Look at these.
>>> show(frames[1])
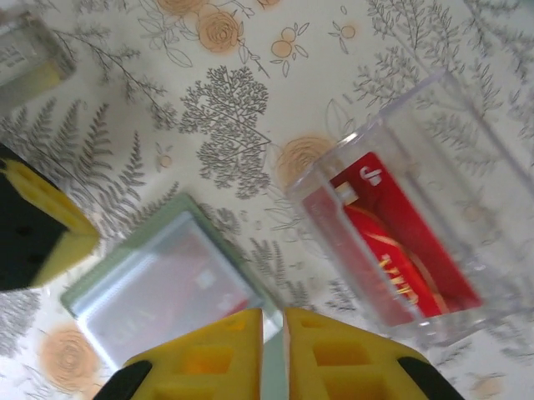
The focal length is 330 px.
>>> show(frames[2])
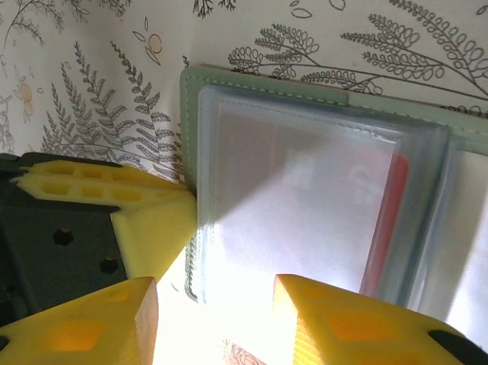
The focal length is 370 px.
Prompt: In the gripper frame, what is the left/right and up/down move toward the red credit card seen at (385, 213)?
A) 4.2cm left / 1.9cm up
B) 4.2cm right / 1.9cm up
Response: B)

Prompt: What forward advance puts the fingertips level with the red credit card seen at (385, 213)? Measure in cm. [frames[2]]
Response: 0.7cm.

